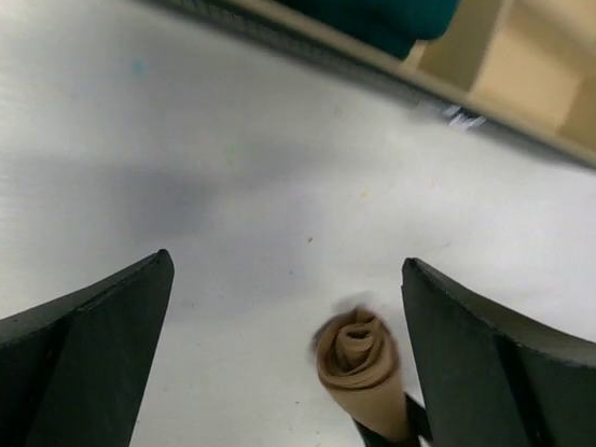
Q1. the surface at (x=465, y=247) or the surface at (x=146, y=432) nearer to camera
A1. the surface at (x=146, y=432)

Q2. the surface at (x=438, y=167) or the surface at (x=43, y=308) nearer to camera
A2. the surface at (x=43, y=308)

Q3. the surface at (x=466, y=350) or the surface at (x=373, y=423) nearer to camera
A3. the surface at (x=466, y=350)

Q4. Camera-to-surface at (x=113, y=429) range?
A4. 0.107 m

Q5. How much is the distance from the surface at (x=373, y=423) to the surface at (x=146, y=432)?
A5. 0.137 m

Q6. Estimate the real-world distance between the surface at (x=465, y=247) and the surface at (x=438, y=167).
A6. 0.081 m

